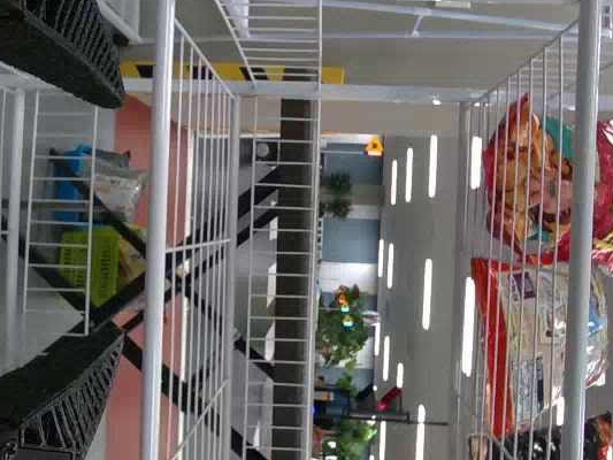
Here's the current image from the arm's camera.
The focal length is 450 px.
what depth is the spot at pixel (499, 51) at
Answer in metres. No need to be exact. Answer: about 1.50 metres
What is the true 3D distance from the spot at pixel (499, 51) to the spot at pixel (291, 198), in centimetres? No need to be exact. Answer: about 134 centimetres
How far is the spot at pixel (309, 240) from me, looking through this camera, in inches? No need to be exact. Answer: about 19 inches
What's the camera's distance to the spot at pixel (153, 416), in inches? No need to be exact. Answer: about 10 inches
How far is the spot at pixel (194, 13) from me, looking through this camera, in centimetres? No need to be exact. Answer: about 154 centimetres
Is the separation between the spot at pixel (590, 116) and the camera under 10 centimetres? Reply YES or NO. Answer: NO
